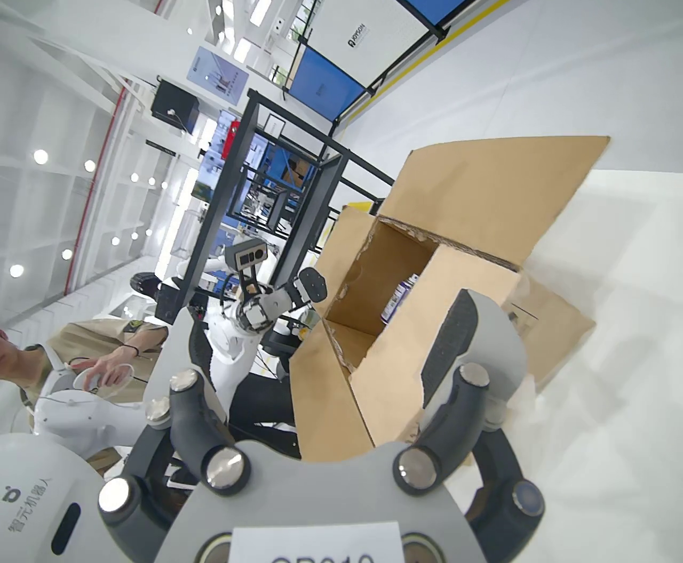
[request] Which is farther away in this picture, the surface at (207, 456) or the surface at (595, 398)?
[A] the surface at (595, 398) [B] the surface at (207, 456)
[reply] [A]
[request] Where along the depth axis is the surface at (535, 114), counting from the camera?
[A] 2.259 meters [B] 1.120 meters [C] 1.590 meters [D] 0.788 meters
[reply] [B]
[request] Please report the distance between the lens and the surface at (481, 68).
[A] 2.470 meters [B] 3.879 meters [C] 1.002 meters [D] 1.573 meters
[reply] [D]
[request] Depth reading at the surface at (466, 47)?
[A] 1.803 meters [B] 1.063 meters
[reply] [A]
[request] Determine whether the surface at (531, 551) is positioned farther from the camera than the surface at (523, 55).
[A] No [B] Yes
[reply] [A]
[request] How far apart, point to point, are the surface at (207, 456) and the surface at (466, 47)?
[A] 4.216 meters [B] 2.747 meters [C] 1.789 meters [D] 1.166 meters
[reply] [B]
